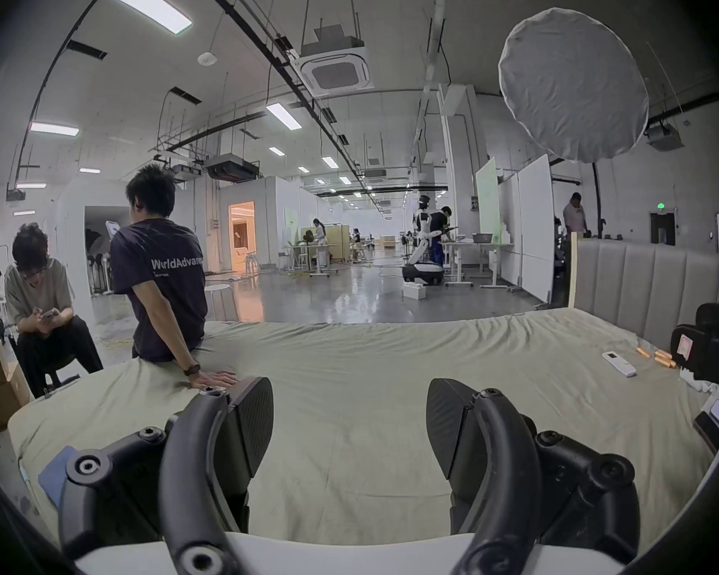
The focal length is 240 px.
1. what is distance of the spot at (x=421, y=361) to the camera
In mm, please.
689 mm.
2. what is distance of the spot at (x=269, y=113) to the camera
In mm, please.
4000 mm.
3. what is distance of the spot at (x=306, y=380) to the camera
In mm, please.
613 mm.
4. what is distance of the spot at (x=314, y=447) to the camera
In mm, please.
380 mm.
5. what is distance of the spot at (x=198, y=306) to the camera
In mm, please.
782 mm.
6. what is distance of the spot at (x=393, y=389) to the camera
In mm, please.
562 mm.
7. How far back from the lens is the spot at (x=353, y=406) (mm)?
502 mm.
